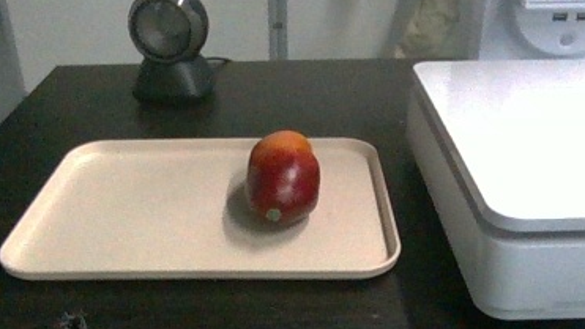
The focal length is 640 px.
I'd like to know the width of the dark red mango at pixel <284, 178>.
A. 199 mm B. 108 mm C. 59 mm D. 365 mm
C
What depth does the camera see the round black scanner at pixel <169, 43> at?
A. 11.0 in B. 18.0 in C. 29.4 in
C
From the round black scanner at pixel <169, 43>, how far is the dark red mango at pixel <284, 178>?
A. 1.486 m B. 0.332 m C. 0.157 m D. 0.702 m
B
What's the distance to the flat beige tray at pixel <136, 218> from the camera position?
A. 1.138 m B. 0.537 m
B
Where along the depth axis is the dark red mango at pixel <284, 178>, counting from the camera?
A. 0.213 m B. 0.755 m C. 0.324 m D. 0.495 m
D
